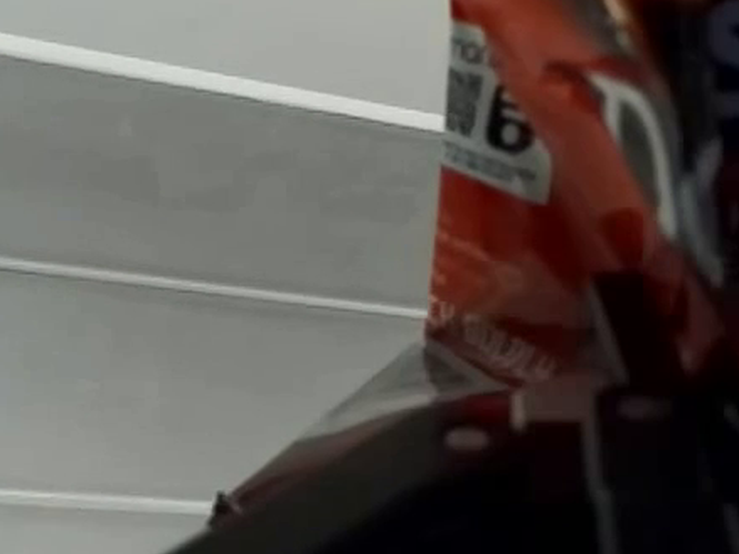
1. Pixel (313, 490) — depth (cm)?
11.3 cm.
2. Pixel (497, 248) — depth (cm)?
14.4 cm.
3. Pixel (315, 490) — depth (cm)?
11.3 cm.
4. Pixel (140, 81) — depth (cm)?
61.0 cm.
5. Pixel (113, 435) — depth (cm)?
57.4 cm.
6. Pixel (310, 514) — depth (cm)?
10.9 cm.
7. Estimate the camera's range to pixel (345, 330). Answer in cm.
62.7 cm.
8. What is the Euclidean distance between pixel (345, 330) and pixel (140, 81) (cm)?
16.1 cm.
